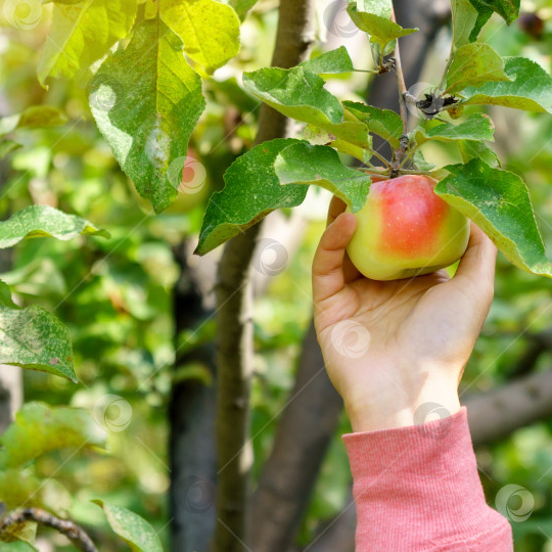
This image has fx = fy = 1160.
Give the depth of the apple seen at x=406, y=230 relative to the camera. 62.4 centimetres
